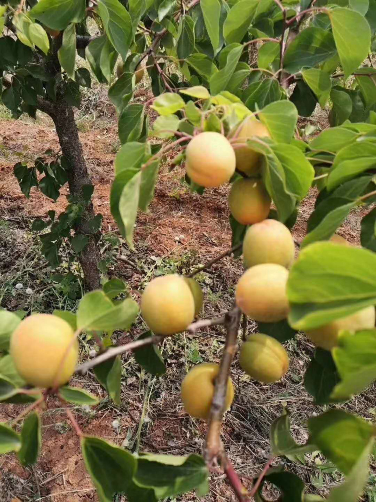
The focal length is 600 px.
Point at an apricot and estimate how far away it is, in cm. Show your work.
Location: (44, 350)
Edges: (34, 315), (54, 383)
Size in the image = √((54 - 34)² + (383 - 315)²) = 71 px
Physical size ≈ 4.9 cm
Depth = focal length · physical size / size in the image = 600 · 4.9 / 71 = 41.4 cm
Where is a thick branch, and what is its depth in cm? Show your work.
Location: (222, 387)
Edges: (209, 464), (235, 306)
Size in the image = √((235 - 209)² + (464 - 306)²) = 160 px
Physical size ≈ 12.1 cm
Depth = focal length · physical size / size in the image = 600 · 12.1 / 160 = 45.4 cm
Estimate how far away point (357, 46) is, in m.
0.59
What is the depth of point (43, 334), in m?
0.41
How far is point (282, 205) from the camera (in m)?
0.48
